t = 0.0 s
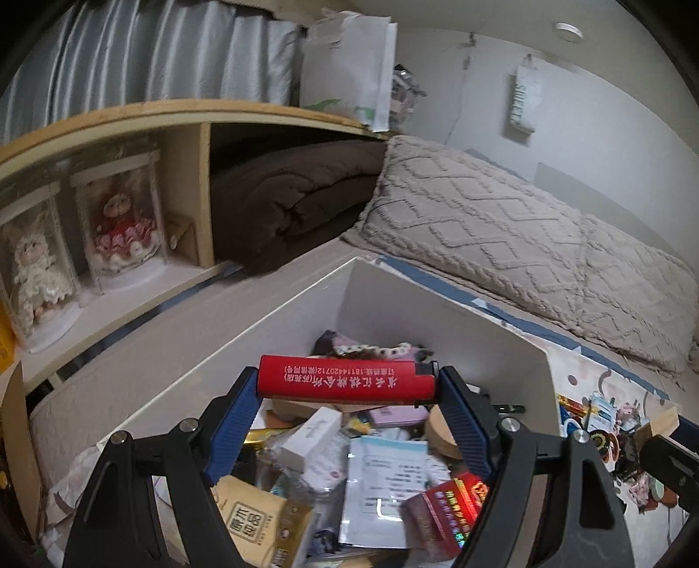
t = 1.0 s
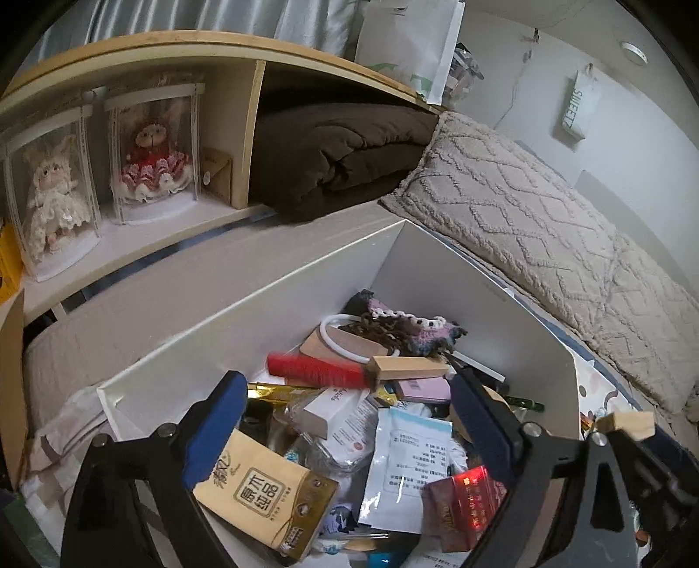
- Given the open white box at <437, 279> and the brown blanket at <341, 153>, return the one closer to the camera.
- The open white box
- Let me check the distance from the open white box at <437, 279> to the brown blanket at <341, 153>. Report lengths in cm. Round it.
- 25 cm
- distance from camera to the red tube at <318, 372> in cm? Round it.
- 18 cm
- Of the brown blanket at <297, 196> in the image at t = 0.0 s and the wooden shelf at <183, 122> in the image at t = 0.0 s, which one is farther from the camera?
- The brown blanket
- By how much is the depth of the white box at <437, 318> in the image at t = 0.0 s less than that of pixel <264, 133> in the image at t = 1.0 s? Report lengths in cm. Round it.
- 7 cm
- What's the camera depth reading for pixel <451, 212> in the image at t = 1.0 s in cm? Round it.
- 57 cm
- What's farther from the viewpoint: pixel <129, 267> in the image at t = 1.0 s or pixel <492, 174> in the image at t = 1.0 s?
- Pixel <492, 174> in the image at t = 1.0 s
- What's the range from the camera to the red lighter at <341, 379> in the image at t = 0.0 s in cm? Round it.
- 10 cm
